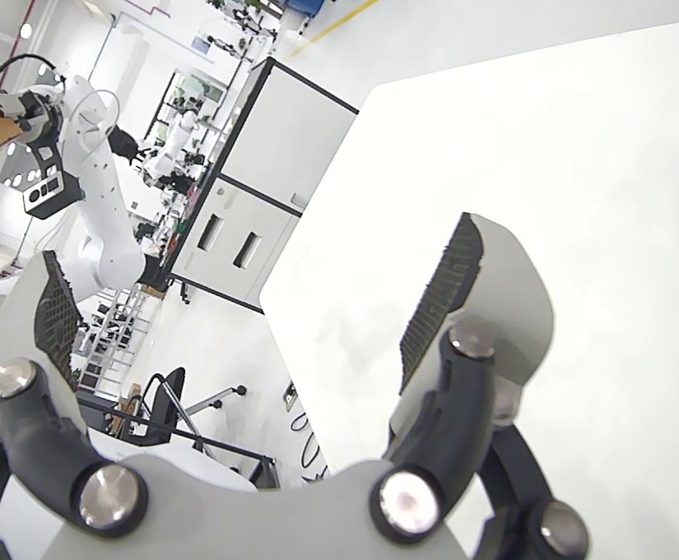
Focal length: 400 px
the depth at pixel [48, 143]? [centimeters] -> 43.6 cm from the camera.
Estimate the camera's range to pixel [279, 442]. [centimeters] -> Roughly 190.8 cm from the viewpoint.
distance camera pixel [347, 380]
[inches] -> About 22.9 in.
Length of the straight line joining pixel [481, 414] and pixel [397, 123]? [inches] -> ~29.8 in
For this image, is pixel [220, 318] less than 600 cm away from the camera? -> Yes.
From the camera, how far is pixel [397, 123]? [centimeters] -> Approximately 75.3 cm.
